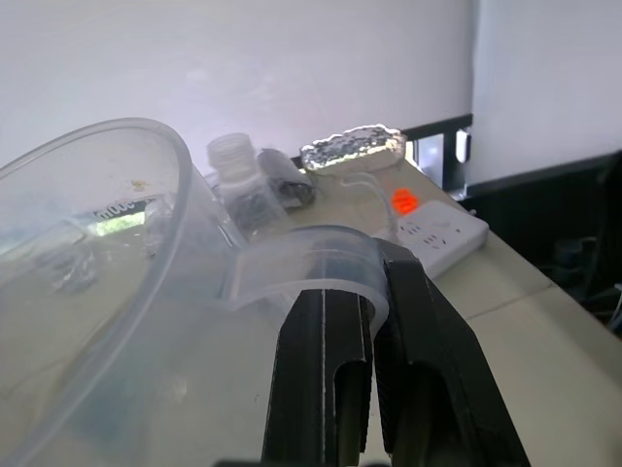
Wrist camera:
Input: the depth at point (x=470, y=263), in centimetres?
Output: 43.4 centimetres
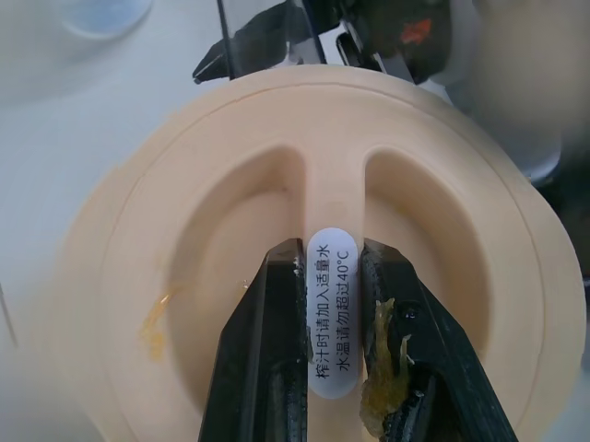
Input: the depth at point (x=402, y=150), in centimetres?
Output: 10.9 centimetres
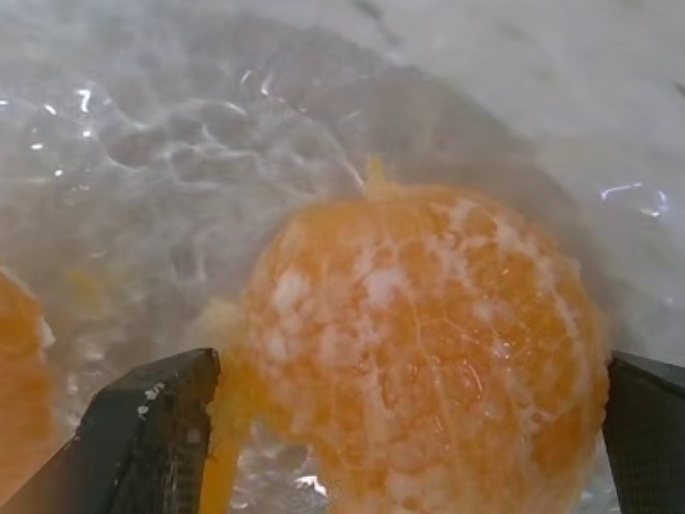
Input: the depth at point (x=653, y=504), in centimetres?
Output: 8.2 centimetres
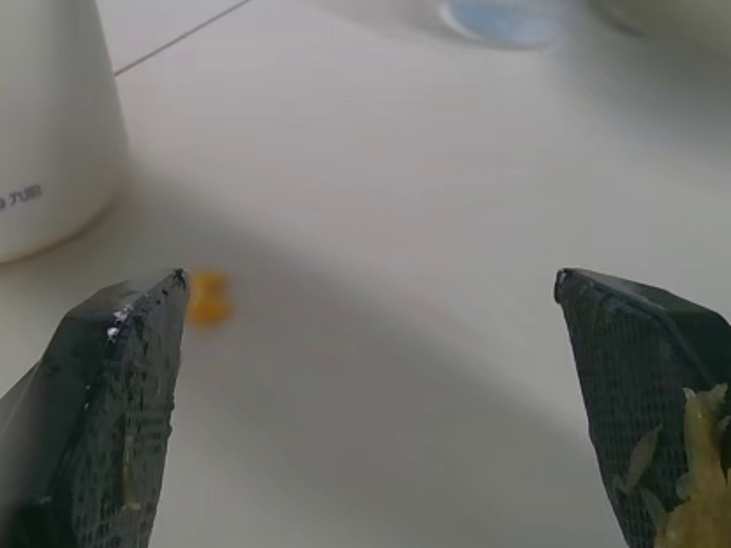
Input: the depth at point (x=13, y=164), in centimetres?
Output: 23.5 centimetres
